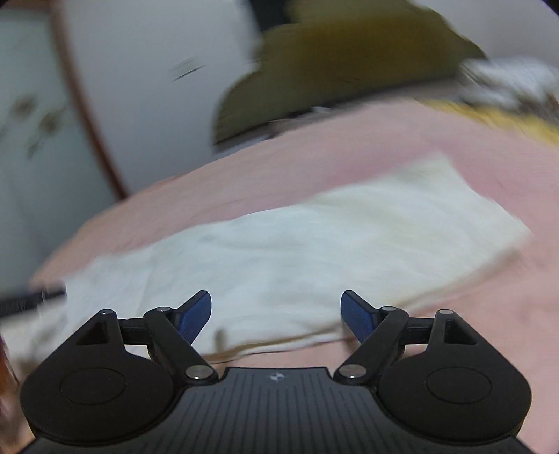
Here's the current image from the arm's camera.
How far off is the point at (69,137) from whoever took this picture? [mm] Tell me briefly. Approximately 1207 millimetres.
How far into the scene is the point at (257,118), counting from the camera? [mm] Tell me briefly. Depth: 1447 millimetres.
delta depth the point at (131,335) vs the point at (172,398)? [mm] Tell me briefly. Looks like 31 millimetres.
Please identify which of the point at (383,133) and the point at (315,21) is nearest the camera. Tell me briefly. Looks like the point at (383,133).
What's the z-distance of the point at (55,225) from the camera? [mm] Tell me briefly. 1013 millimetres, roughly.
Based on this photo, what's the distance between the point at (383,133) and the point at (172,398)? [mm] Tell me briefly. Around 532 millimetres, point to point.
